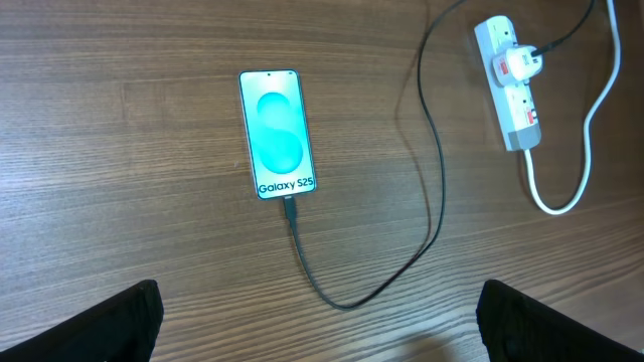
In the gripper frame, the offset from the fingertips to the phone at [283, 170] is 2 inches to the left, 3 inches down and 11 inches forward.
